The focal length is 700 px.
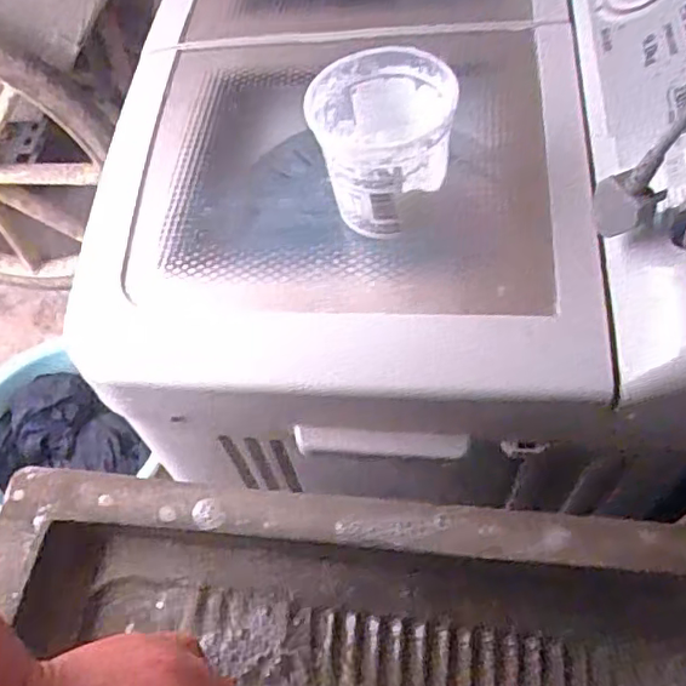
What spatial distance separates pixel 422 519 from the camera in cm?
42.5

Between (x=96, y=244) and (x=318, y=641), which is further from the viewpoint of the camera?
(x=96, y=244)

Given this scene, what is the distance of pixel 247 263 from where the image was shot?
1.602 ft

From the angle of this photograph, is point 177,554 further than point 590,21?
No

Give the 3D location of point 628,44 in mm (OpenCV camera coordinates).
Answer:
(205, -215, 501)

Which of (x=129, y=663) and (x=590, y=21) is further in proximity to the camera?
(x=590, y=21)

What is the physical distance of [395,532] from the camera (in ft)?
1.387

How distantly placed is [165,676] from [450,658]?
179mm

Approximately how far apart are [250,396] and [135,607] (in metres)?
0.150

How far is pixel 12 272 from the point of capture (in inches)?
63.42

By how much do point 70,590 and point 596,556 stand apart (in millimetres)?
324

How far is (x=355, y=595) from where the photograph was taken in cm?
44.1

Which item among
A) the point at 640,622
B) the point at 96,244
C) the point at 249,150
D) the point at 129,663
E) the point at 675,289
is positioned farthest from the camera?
the point at 249,150

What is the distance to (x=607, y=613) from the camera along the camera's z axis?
44.7 centimetres

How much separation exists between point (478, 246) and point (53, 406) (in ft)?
3.612

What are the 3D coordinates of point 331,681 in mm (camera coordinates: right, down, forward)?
(-7, 204, 419)

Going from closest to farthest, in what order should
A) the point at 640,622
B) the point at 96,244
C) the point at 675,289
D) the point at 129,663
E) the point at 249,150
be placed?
the point at 129,663 < the point at 675,289 < the point at 640,622 < the point at 96,244 < the point at 249,150

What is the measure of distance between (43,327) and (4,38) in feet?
2.290

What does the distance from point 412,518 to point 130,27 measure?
0.969m

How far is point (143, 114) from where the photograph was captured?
0.586 meters

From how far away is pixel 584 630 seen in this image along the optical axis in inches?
17.36

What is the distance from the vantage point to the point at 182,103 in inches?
23.16

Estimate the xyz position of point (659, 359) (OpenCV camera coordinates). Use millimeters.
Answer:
(176, 9, 388)
